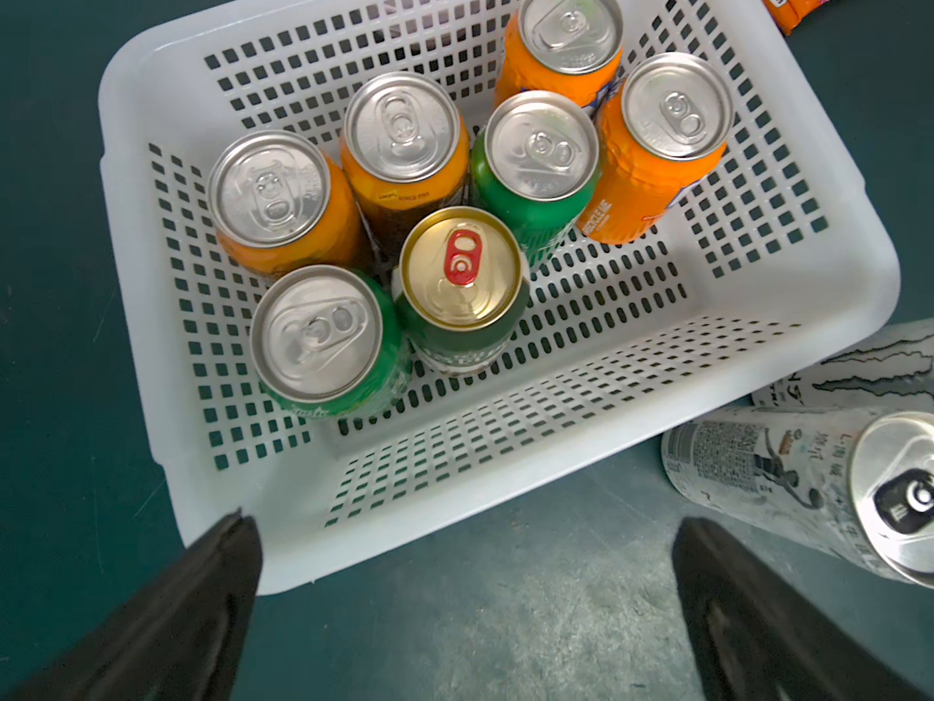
Question: The tall silver can at (x=907, y=366) must be brought in line with the gripper. Does it move left or right in the image?
Answer: left

Question: Imagine the robot picked up the silver-white can at (x=872, y=484) and placed it at the white perforated plastic basket at (x=665, y=323). Would it have moved the object closer to the camera or farther from the camera?
Answer: farther

Question: To reach the tall silver can at (x=907, y=366), does the orange Fanta can at (x=665, y=121) need to go left or right, judging by the image?
Answer: right

Question: relative to the white perforated plastic basket at (x=665, y=323), is the tall silver can at (x=907, y=366) left or right in the picture?
Answer: right

